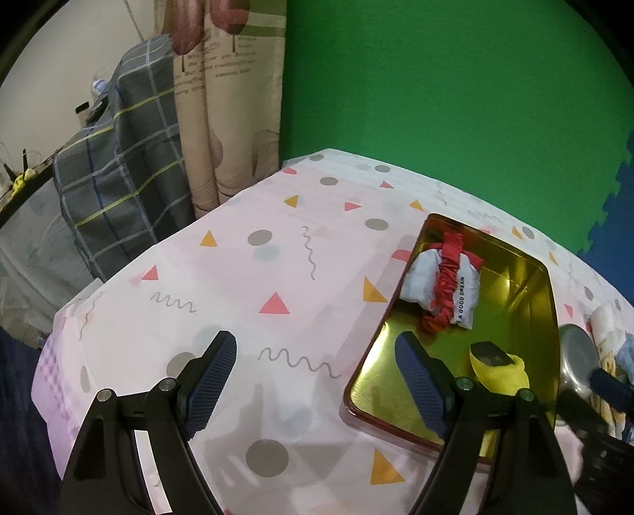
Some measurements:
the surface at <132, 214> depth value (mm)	492
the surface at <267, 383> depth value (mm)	180
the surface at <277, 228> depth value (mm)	315
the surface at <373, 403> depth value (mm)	167
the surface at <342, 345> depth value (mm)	204
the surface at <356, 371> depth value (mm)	144
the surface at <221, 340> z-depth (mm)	101
